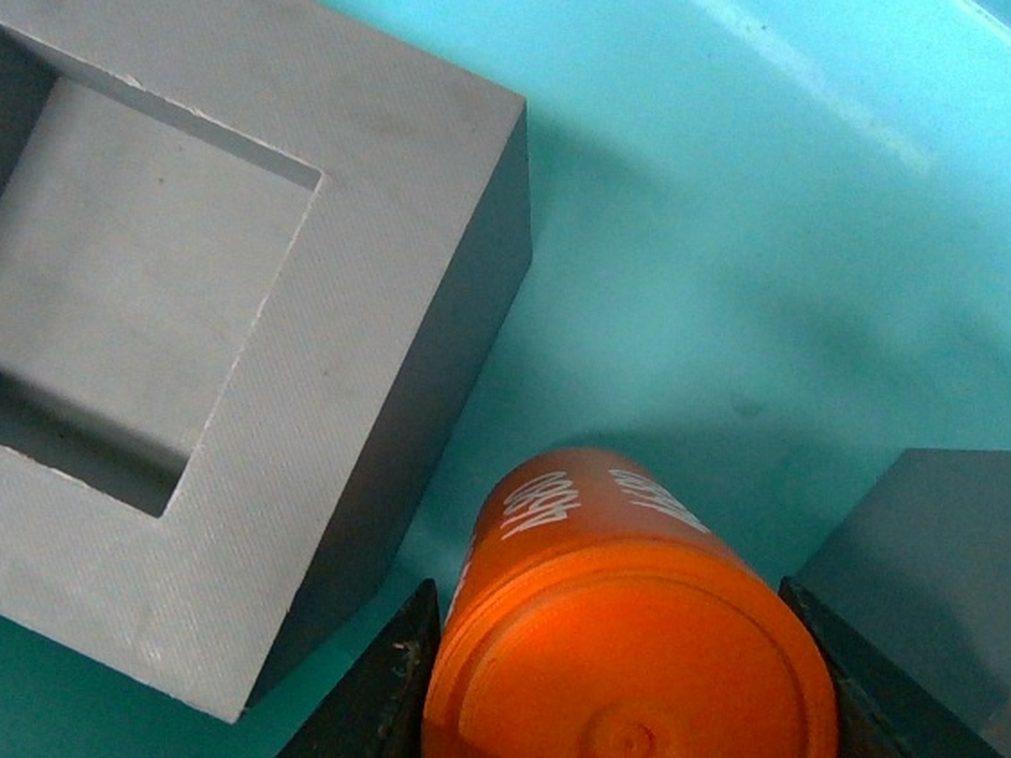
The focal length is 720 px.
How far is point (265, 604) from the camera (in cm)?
9.0
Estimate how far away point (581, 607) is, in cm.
7.4
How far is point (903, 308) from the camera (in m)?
0.168
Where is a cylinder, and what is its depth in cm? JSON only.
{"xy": [632, 701], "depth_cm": 7.4}
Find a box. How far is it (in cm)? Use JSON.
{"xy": [245, 233], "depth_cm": 10.2}
